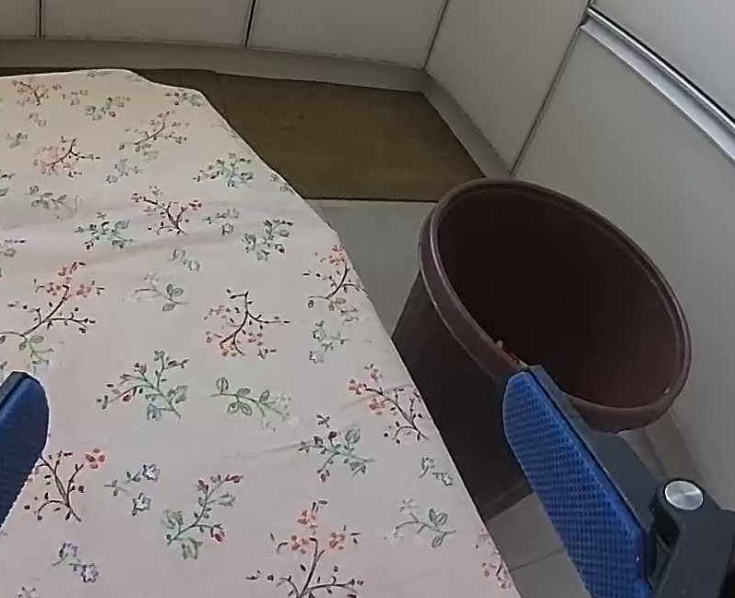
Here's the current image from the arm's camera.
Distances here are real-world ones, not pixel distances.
How far is point (588, 352) located from point (115, 135)?
50.9 cm
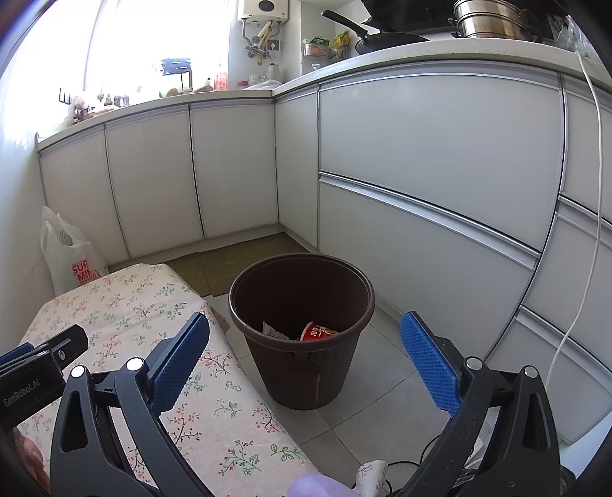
How far is point (484, 229) located from point (430, 303)?
24.0 cm
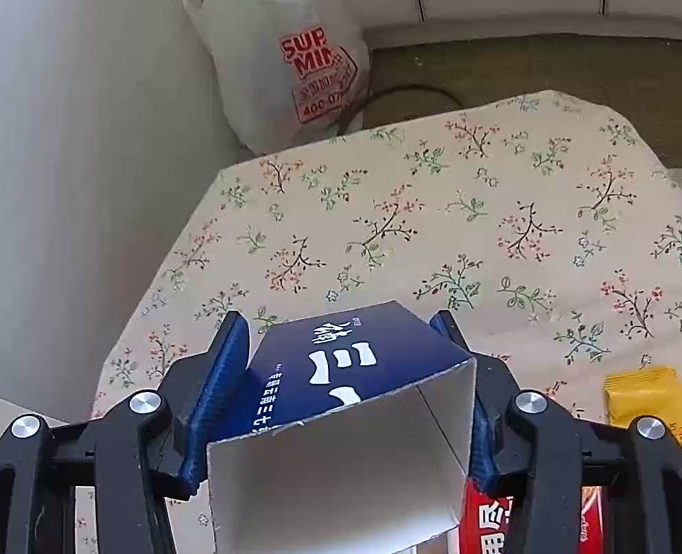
How far is point (219, 42) located from point (468, 103)?
47.7 cm
